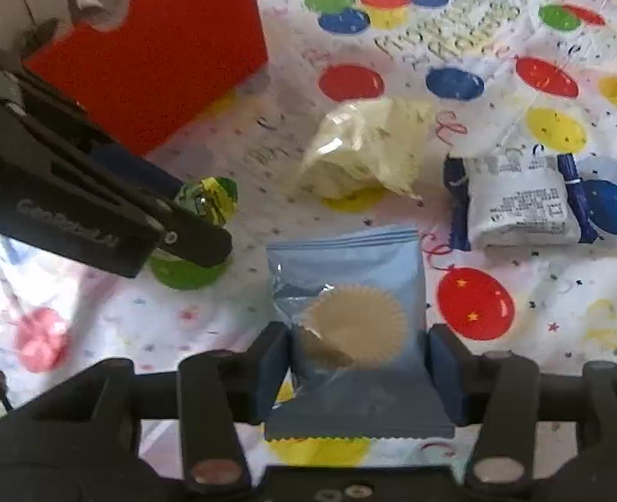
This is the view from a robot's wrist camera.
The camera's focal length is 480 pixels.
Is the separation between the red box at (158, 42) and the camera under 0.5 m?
yes
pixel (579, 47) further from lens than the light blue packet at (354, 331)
yes
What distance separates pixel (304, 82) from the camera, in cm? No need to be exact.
33 cm
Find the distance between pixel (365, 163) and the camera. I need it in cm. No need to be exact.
23 cm
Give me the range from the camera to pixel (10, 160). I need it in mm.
99 mm
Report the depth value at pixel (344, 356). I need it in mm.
136 mm
